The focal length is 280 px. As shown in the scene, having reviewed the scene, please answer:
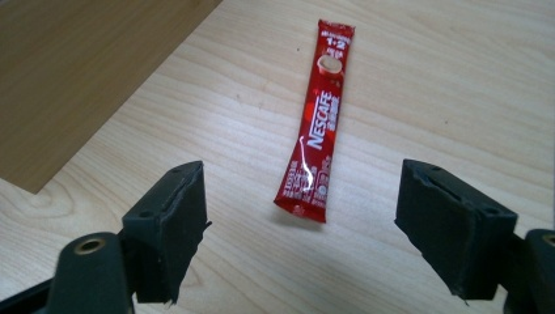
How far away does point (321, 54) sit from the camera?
0.604 feet

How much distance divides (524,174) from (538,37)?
0.128m

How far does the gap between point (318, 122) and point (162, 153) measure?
89mm

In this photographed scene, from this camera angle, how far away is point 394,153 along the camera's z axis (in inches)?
6.36

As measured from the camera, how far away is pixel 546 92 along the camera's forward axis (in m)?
0.185

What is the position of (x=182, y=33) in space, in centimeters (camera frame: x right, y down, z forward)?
(-6.7, -8.9, 20.2)

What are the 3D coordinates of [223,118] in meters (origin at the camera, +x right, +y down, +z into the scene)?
(-0.032, -0.024, 0.172)

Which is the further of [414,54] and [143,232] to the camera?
[414,54]

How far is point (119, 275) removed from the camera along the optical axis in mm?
53

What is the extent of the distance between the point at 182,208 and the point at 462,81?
199mm

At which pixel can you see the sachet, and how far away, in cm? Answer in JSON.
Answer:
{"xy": [316, 151], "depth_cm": 14.9}

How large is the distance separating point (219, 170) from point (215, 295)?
6.2 cm

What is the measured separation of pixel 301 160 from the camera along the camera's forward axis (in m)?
0.146

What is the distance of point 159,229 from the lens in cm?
6.3

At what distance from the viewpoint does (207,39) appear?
0.207m

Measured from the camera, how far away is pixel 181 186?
0.079m

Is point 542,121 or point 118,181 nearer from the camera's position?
point 118,181

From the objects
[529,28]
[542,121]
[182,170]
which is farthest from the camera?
[529,28]
